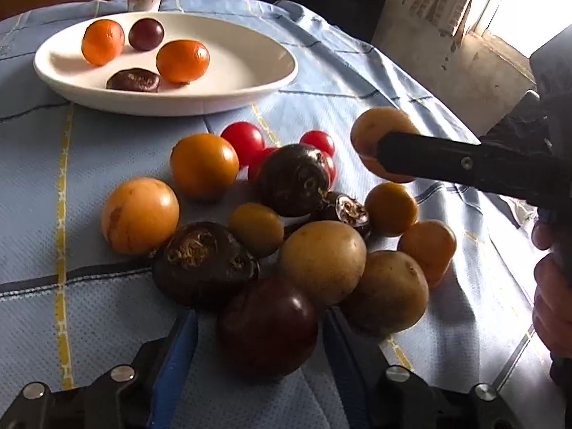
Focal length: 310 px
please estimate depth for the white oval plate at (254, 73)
0.290 meters
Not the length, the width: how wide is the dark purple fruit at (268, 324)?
0.039 meters
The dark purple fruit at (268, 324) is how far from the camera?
0.101 meters
